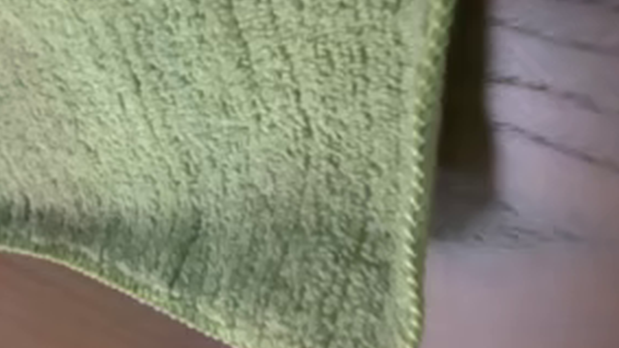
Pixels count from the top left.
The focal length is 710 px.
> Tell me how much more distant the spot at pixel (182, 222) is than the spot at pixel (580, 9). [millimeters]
66
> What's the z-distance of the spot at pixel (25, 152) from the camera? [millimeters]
187
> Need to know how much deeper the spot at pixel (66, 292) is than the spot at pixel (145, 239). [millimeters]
55
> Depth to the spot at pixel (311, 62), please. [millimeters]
129
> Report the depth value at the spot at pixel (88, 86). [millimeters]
159
